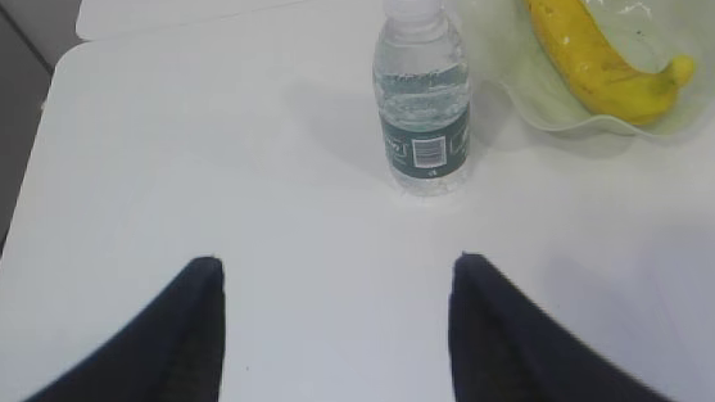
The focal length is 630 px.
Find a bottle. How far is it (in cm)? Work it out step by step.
Pixel: (422, 84)
Edge pixels: (372, 80), (468, 71)
Size in pixels = sqrt((468 - 372)^2 + (80 - 71)^2) = 96 px
Real size: about 5.6 cm
Distance = focal length * real size / size in pixels = 630 * 5.6 / 96 = 36.8 cm
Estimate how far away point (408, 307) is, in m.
0.40
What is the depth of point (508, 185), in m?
0.44
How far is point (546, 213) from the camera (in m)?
0.42
